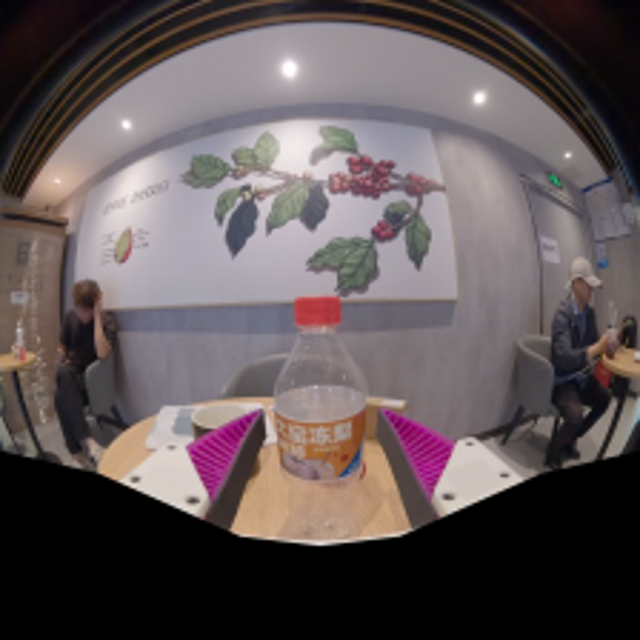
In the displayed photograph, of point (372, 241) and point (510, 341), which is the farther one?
point (510, 341)

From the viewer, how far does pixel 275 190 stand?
1.272 meters

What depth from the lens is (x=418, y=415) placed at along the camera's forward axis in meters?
1.399

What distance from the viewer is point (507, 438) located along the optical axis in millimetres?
1228

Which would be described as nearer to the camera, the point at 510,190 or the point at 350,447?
the point at 350,447

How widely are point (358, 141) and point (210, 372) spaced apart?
169.1 centimetres

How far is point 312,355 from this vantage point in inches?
6.04

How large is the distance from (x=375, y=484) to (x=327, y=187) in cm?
138.8

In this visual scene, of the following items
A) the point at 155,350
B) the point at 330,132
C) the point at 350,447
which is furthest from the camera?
the point at 155,350

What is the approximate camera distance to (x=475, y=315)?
1362mm

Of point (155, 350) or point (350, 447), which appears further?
point (155, 350)

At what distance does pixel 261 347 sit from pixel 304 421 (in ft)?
4.159

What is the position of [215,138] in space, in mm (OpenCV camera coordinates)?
(-709, -1224, 1245)

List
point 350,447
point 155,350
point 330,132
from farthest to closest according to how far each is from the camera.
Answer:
1. point 155,350
2. point 330,132
3. point 350,447

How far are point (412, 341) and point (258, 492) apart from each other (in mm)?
1261

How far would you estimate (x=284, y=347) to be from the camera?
136.2 centimetres

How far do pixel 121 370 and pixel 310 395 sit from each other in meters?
1.955

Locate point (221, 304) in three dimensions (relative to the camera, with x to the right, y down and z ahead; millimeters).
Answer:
(-549, -81, 1318)

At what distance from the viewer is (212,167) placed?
4.130 feet

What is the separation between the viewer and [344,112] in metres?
1.246

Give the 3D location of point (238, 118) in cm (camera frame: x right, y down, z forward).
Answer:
(-57.0, -139.8, 123.8)

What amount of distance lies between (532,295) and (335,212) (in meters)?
1.586

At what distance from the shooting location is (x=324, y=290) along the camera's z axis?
1.312m
